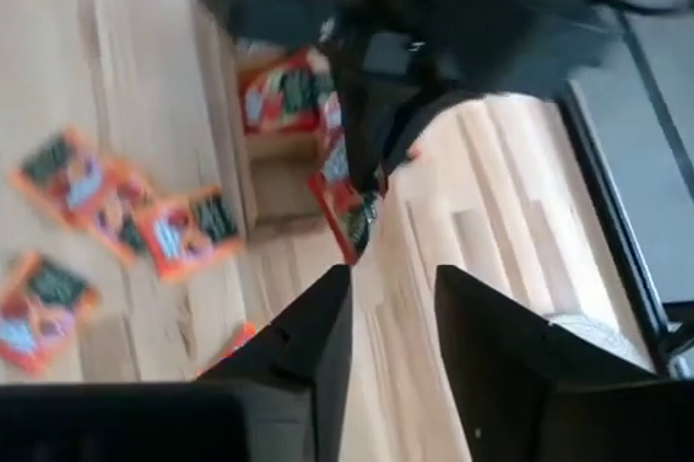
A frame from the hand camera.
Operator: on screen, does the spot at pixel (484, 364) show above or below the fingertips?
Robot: below
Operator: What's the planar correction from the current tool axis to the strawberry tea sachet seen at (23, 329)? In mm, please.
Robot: left: 270 millimetres, then down: 164 millimetres
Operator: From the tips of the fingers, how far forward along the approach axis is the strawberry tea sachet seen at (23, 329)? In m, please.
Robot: 0.208 metres
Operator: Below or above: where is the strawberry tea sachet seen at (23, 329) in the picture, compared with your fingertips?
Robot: below
